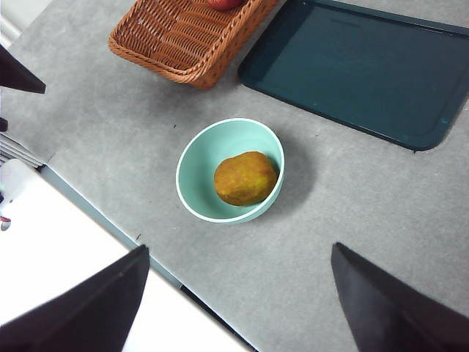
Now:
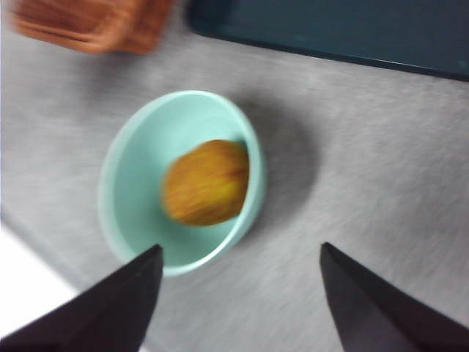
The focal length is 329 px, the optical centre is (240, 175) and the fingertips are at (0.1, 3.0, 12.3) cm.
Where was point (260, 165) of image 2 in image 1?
[283, 170]
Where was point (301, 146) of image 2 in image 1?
[305, 168]
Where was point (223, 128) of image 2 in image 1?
[259, 146]
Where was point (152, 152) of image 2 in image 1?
[207, 152]
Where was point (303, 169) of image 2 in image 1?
[304, 182]
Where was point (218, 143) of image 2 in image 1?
[257, 153]
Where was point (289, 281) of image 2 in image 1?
[286, 247]
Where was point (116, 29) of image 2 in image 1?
[199, 70]
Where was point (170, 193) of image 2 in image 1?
[222, 178]
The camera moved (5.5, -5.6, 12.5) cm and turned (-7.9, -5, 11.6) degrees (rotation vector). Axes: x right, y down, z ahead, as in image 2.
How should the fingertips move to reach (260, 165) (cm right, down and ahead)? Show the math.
In image 1: (283, 170)
Lens distortion: small
Without the rotation = (283, 170) rotated by (7.9, 5, -11.6) degrees = (307, 112)
Shift in y = 112 - 165 = -53 px
Pixels from centre = 112 - 175 = -63 px
Depth = (focal length * move down - pixels from centre * move ahead) / shift = (329 * (-5.6) - (-63) * 12.5) / (-53) = (-1842.4 - (-787.5)) / (-53) = -1054.9 / (-53) = 19.9 cm
Right of the camera = (x - centre x) * depth / focal length = (260 - 240) * 19.9 / 329 = 1.2 cm
Down from the camera = (y - centre y) * depth / focal length = (165 - 175) * 19.9 / 329 = -0.6 cm
Offset = (right, down, depth) - fingertips = (1.2, -0.6, 19.9) - (0.1, 3.0, 12.3) = (1.1, -3.6, 7.6) cm
Between the fingers? no
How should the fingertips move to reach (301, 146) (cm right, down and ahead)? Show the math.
In image 1: (305, 168)
Lens distortion: small
Without the rotation = (305, 168) rotated by (7.9, 5, -11.6) degrees = (329, 105)
Shift in y = 105 - 146 = -41 px
Pixels from centre = 105 - 175 = -70 px
Depth = (focal length * move down - pixels from centre * move ahead) / shift = (329 * (-5.6) - (-70) * 12.5) / (-41) = (-1842.4 - (-875)) / (-41) = -967.4 / (-41) = 23.6 cm
Right of the camera = (x - centre x) * depth / focal length = (301 - 240) * 23.6 / 329 = 4.4 cm
Down from the camera = (y - centre y) * depth / focal length = (146 - 175) * 23.6 / 329 = -2.1 cm
Offset = (right, down, depth) - fingertips = (4.4, -2.1, 23.6) - (0.1, 3.0, 12.3) = (4.3, -5.1, 11.3) cm
Between the fingers? no
